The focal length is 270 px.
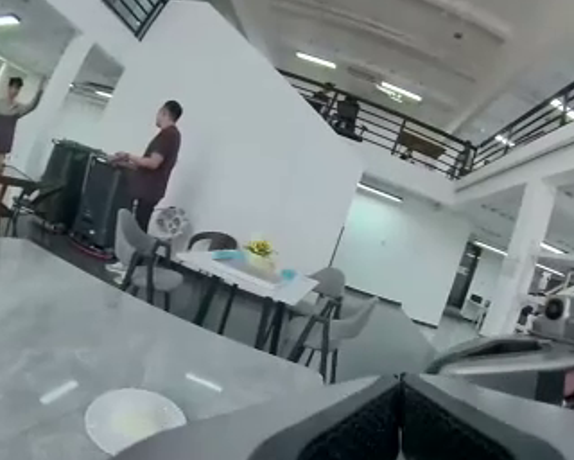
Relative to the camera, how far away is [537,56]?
262.6cm

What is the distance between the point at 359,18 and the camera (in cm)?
516.7

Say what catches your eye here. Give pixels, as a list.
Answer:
- plate (131,419)

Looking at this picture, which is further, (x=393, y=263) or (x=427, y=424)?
(x=393, y=263)

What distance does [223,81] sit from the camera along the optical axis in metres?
3.576

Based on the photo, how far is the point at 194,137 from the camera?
3553mm

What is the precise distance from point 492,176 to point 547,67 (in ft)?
8.496

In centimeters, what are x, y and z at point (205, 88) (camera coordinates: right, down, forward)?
(-117.2, -183.6, 360.3)

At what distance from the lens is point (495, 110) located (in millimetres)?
4368

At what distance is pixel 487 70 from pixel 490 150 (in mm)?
2293

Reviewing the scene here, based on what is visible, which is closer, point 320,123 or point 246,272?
point 246,272

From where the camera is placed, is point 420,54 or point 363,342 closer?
point 363,342

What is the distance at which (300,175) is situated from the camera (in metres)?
3.361

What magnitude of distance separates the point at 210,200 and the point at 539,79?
5.743 metres

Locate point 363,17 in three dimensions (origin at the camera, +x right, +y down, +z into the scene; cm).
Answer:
(130.8, -480.5, 510.1)

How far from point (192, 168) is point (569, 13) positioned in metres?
5.657

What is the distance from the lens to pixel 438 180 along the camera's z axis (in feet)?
14.475

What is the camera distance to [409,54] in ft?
17.634
